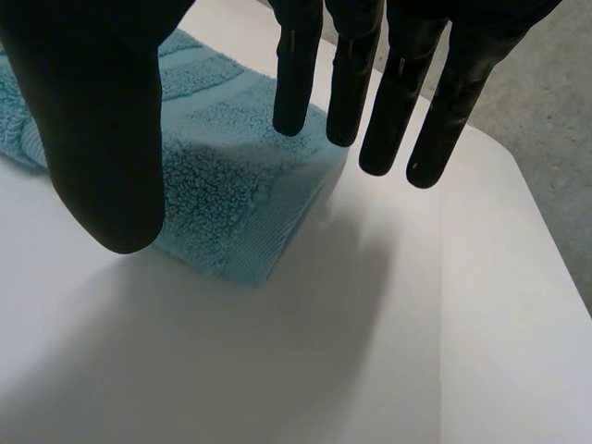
- larger camera distance the spot at (552, 26) or the spot at (536, 265): the spot at (552, 26)
- the spot at (555, 134) camera depth: 56 centimetres
- the spot at (550, 308) depth value: 25 centimetres
- the spot at (571, 34) z distance from camera: 50 centimetres
